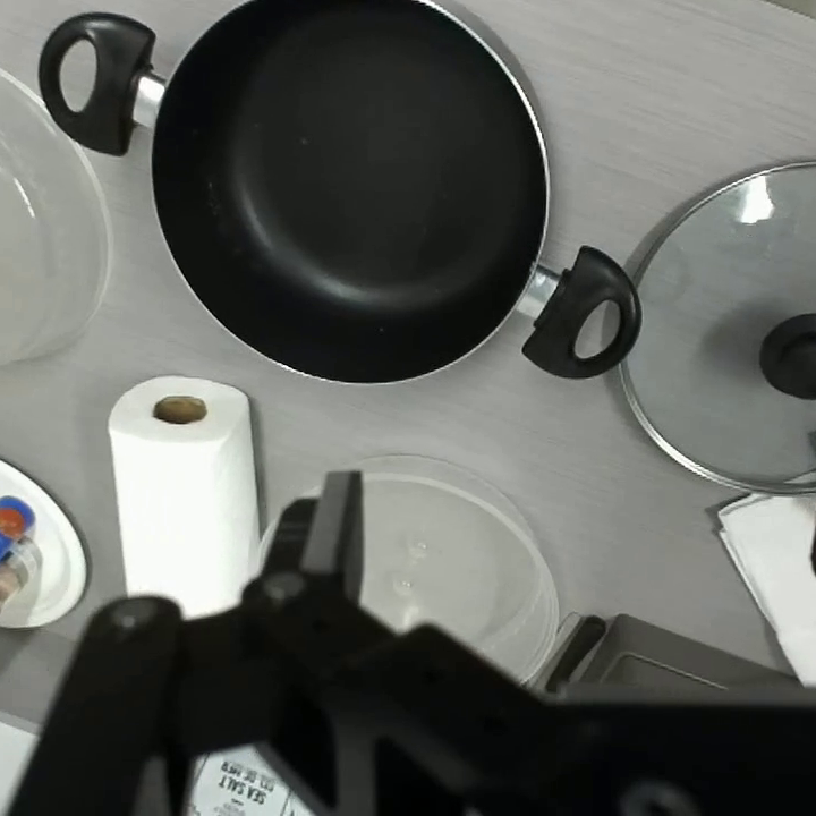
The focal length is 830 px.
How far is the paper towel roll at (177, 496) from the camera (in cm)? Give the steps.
Actual size ≈ 11.6 cm
Edge pixels: (116, 502), (259, 489)
Size in pixels = √((259 - 116)² + (502 - 489)²) = 144 px
Distance from the camera = focal length · actual size / size in pixels = 830 · 11.6 / 144 = 66.9 cm
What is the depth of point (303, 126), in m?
0.574
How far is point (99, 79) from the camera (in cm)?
48.0
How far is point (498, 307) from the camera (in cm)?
54.3
